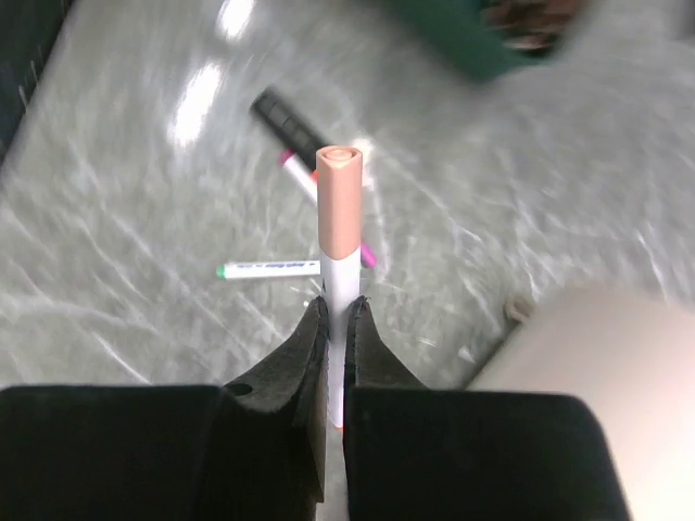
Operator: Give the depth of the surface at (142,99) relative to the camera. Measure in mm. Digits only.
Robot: 338
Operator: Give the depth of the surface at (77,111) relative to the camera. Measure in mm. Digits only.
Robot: 331
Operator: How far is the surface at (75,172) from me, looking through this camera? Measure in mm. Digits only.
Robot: 335
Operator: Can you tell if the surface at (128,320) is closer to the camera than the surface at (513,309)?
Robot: yes
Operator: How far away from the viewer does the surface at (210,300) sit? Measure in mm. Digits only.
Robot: 363
